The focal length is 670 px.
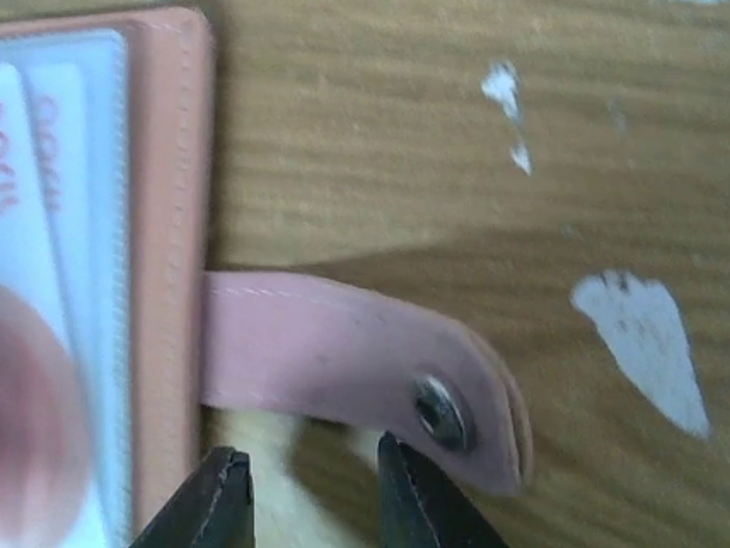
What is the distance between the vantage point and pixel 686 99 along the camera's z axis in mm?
83

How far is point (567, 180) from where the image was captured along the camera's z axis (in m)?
0.088

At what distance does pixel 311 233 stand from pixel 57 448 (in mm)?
59

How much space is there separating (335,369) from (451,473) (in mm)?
22

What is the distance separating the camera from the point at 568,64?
0.284 feet

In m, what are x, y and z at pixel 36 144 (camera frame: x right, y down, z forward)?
(-0.054, -0.021, 0.105)

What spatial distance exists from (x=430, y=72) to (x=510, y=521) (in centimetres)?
6.3

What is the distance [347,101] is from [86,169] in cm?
4.3

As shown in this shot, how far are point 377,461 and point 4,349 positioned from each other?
0.068 metres

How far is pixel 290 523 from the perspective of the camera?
0.105 m

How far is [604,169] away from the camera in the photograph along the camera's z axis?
3.39 inches

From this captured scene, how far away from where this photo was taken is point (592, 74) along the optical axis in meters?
0.086

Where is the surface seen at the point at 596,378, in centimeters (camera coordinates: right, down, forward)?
(3.0, 1.3, 8.9)

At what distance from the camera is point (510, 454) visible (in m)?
0.093

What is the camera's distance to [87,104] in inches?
4.02

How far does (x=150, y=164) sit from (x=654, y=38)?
0.074 metres

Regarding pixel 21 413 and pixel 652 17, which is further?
pixel 21 413

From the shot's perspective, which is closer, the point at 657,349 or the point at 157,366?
the point at 657,349

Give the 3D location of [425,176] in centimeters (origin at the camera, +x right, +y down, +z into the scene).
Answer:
(0.8, -1.4, 9.4)

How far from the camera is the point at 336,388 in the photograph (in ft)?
0.329
